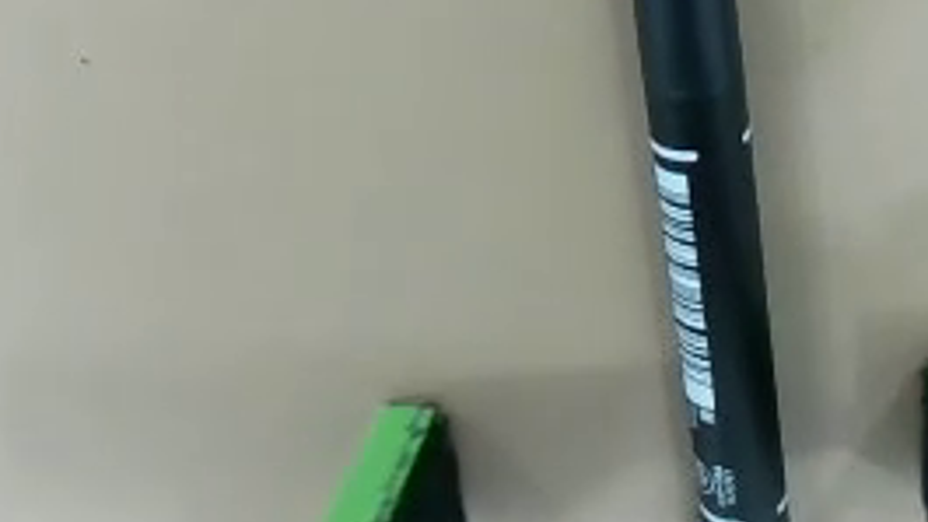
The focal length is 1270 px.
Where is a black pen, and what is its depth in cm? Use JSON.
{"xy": [698, 250], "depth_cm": 13.1}
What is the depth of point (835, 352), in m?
0.15
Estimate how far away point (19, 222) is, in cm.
13.6
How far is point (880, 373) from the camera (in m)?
0.15
